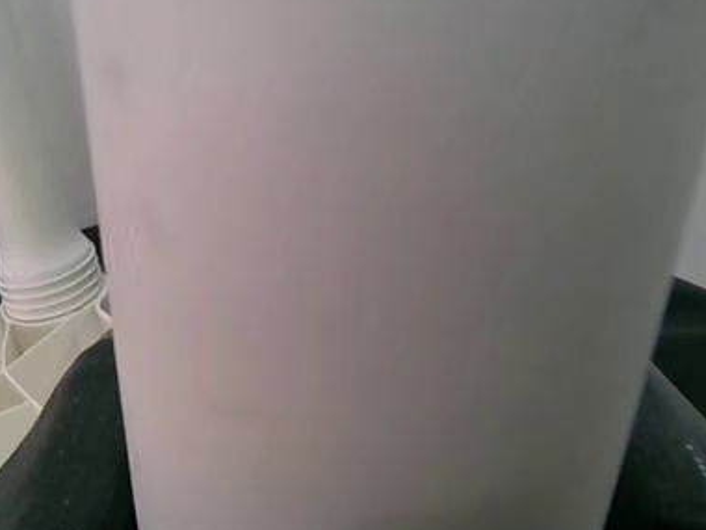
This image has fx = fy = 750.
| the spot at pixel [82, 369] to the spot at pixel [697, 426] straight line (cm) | 6 |
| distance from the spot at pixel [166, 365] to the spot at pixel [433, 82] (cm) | 3 |
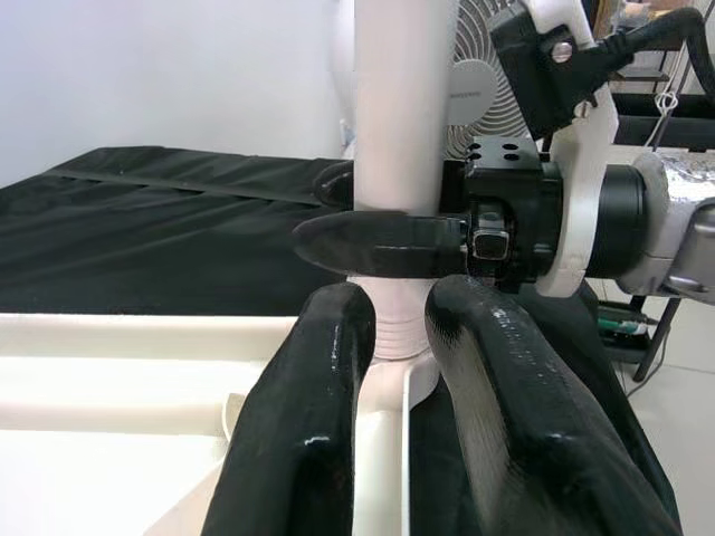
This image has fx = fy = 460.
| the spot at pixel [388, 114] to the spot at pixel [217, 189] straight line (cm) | 41 |
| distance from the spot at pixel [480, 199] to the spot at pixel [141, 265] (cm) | 32 |
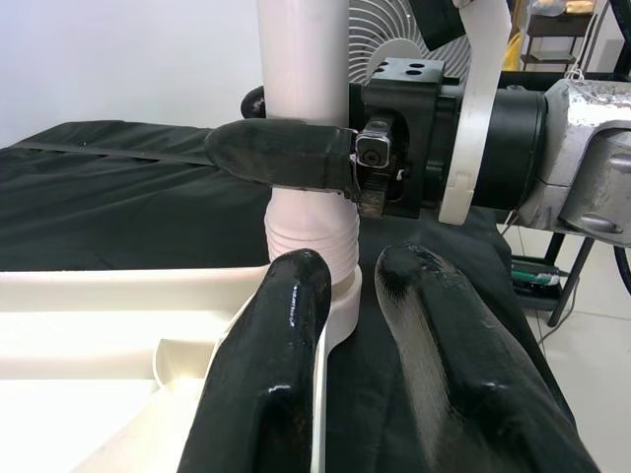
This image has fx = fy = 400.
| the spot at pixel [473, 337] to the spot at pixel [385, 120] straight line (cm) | 9 |
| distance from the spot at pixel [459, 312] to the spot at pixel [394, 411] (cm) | 16 |
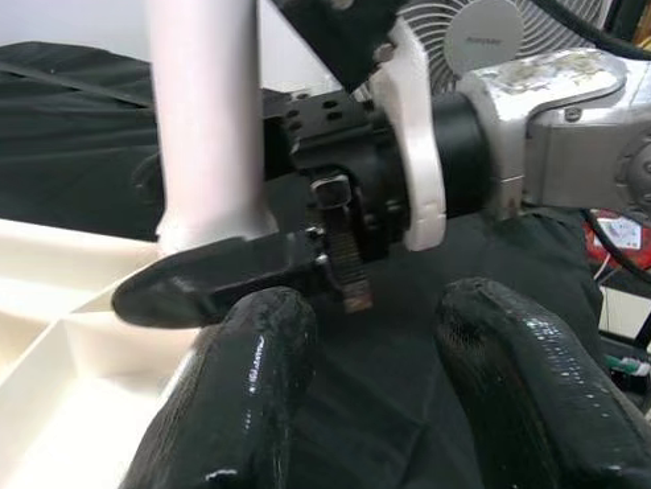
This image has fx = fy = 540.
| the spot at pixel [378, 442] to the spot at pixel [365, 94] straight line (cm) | 13 |
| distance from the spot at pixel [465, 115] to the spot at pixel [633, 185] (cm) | 6 |
